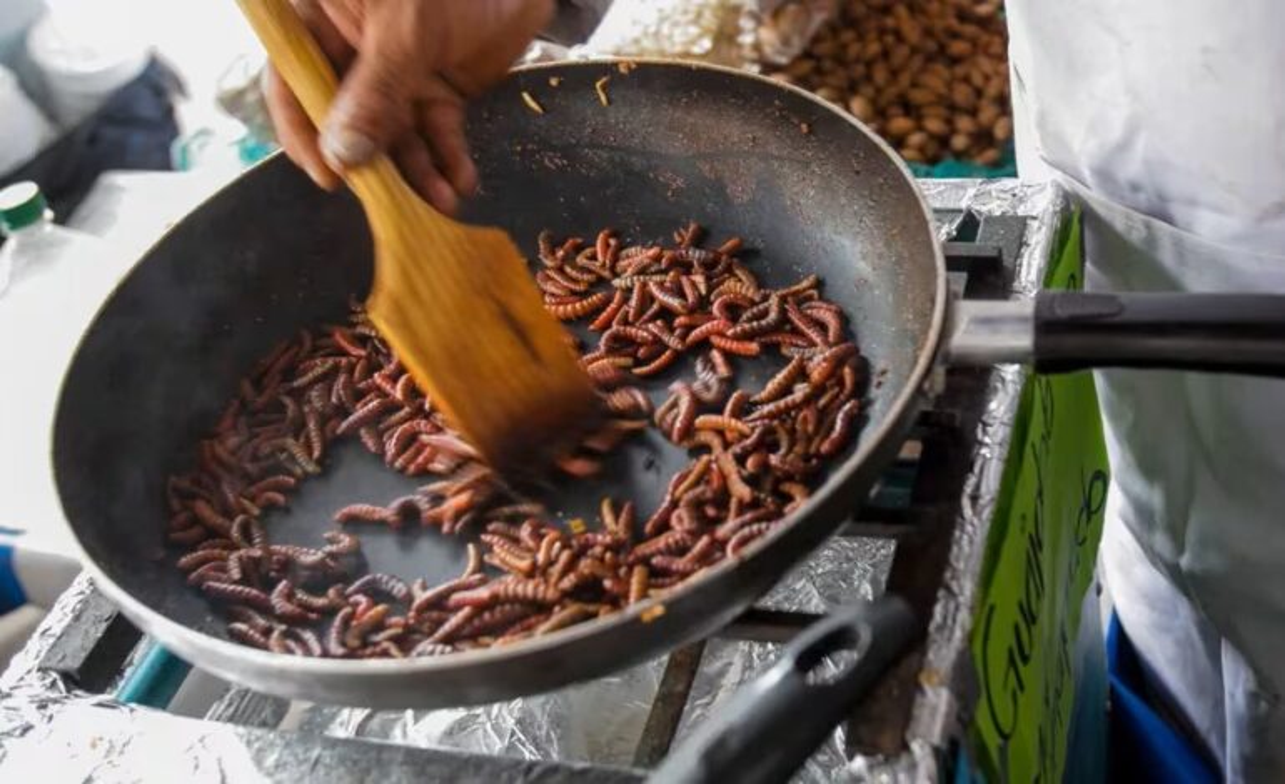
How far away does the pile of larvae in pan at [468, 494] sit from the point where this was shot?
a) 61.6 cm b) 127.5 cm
a)

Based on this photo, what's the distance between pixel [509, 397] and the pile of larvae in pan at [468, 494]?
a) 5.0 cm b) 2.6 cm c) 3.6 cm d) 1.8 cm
c)

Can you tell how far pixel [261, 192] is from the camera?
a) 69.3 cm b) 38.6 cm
a)

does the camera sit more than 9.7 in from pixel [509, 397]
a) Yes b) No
a)

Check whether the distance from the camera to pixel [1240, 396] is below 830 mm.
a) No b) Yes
b)

